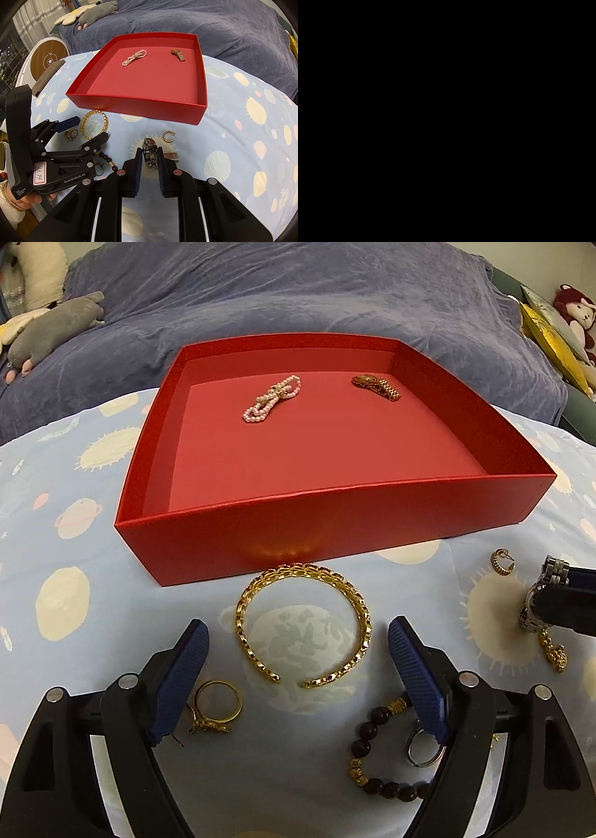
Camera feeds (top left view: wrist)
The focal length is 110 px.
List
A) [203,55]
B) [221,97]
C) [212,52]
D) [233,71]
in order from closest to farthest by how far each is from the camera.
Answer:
[221,97] < [233,71] < [203,55] < [212,52]

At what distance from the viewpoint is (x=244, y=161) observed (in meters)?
0.125

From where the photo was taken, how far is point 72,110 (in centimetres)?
21.5

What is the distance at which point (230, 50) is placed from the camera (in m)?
0.445

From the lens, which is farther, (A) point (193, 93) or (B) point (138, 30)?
(B) point (138, 30)

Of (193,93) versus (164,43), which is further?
(164,43)

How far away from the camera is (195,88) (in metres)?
0.193

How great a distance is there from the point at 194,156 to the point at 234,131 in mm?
82

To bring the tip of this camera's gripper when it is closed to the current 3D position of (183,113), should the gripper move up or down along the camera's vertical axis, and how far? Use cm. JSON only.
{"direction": "up", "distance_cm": 4.6}

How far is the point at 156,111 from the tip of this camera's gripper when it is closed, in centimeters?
5.7

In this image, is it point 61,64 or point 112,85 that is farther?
point 61,64

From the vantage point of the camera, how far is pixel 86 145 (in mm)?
130

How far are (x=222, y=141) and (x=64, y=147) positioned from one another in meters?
0.281

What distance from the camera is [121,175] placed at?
2.97 inches

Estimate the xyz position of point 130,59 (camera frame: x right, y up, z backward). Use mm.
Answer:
(-49, 154, -257)

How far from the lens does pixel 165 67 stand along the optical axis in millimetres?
232

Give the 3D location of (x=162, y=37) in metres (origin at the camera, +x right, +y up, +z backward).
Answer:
(0.036, 0.229, -0.251)

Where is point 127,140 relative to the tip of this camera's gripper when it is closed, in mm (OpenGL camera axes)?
(-34, 8, -41)

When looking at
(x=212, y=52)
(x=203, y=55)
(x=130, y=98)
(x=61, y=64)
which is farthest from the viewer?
(x=212, y=52)

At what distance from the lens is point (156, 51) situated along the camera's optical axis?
0.883 ft

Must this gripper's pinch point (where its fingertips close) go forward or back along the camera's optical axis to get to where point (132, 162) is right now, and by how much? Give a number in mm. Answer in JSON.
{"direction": "back", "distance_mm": 34}

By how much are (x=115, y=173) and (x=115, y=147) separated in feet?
0.311

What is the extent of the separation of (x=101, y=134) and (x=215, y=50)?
2.318ft

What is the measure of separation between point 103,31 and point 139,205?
100.4 cm

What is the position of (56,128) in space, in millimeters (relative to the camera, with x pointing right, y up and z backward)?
(-158, -14, -149)

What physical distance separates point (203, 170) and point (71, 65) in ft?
1.673

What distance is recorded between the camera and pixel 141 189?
134 millimetres
